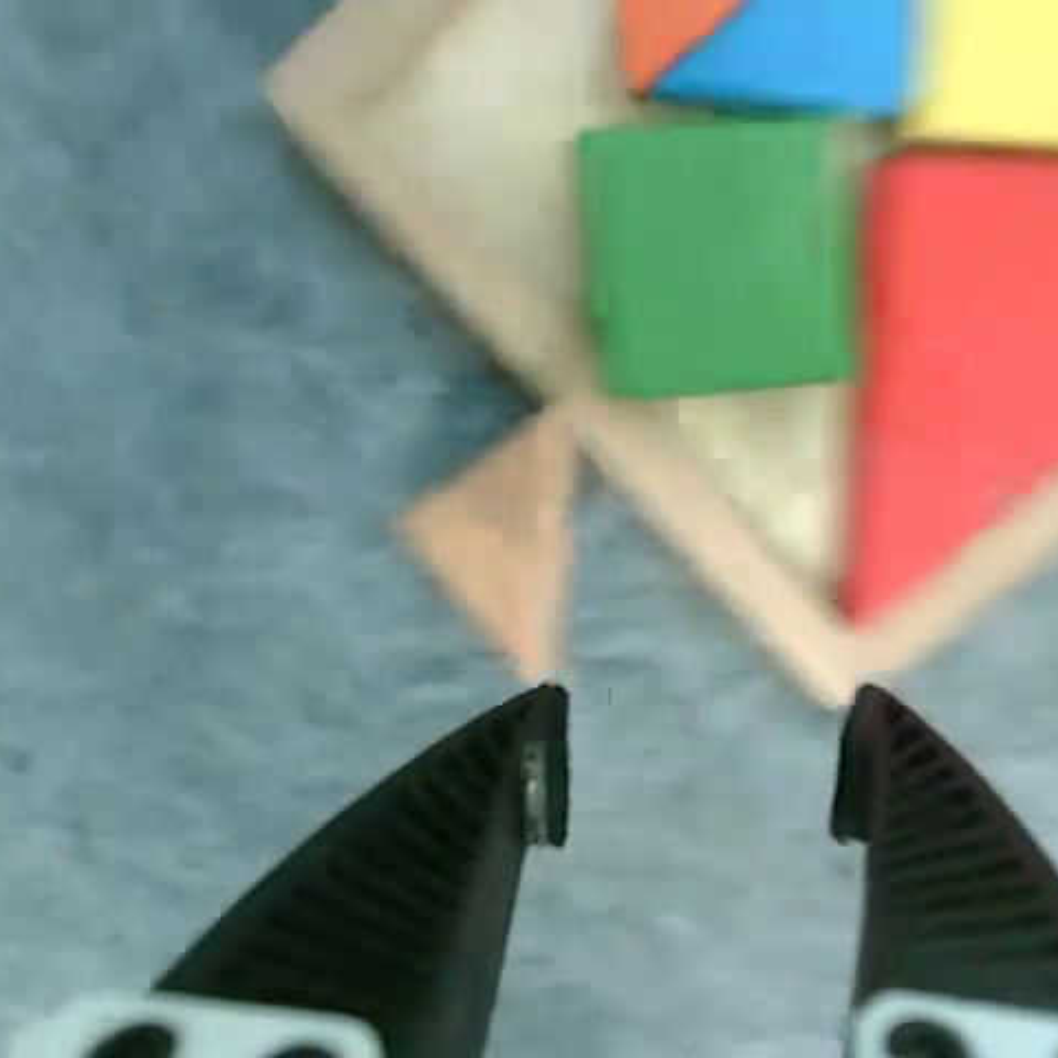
**check: width of the green square located at (715, 256) < 2 cm?
Options: No | Yes**
No

**How long would a straight line from the tan triangle located at (501, 543) to the square wooden tray located at (433, 219) be?
Options: 1.8 cm | 7.9 cm | 2.9 cm | 4.8 cm**
4.8 cm

**Estimate the true distance between the green square located at (715, 256) and the red triangle located at (1028, 329).
Options: 19.5 cm | 4.5 cm | 9.3 cm | 40.7 cm**
4.5 cm

